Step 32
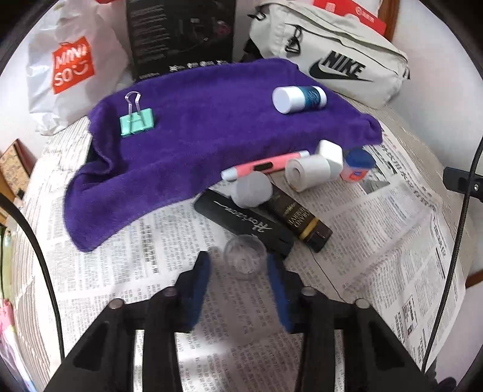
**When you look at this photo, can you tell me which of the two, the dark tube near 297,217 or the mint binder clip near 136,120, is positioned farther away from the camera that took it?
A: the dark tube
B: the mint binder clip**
B

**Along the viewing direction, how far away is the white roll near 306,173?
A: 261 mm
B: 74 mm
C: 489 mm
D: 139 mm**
D

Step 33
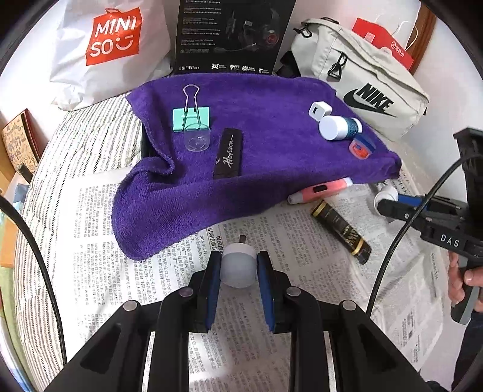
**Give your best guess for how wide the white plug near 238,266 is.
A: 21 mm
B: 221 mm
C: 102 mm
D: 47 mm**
A

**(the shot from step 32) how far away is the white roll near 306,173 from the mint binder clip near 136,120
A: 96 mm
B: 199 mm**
B

